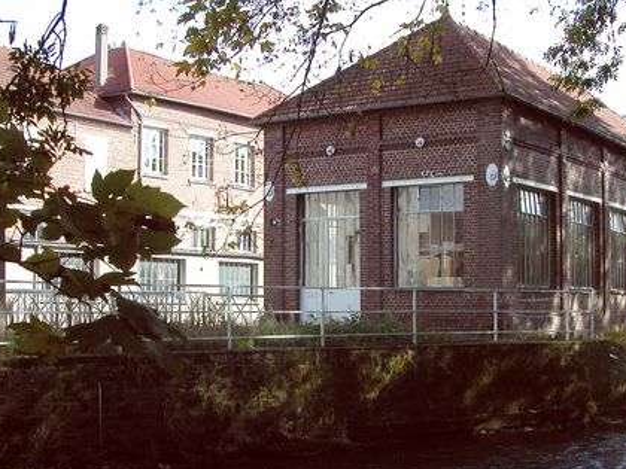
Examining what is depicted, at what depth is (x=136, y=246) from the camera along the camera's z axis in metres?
1.76

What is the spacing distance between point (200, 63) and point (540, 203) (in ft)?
48.3

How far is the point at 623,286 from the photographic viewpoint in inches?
1039

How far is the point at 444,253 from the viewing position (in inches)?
783

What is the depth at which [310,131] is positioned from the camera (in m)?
21.5

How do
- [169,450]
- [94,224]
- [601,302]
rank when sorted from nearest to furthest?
[94,224]
[169,450]
[601,302]

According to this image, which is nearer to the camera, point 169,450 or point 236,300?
point 169,450

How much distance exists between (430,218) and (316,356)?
5.79 meters

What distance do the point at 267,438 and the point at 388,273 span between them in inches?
262

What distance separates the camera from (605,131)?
78.9ft

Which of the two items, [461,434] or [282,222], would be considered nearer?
[461,434]

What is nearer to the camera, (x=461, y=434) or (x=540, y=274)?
(x=461, y=434)

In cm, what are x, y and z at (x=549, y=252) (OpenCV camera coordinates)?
(489, 37, 2174)

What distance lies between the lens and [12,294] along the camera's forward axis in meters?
14.8

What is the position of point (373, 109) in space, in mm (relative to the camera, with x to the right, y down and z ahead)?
(1181, -2457, 20392)

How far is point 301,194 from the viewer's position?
70.8 feet

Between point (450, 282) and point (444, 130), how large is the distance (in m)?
2.91

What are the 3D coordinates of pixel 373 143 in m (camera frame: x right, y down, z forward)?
(1.19, -1.80, 20.63)

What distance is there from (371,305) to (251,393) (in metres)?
6.46

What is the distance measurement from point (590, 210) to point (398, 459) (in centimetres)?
1193

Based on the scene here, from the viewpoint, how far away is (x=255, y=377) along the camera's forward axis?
46.9 feet

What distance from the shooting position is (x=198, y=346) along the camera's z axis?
14249mm

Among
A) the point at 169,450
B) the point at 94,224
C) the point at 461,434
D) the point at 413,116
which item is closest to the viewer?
the point at 94,224
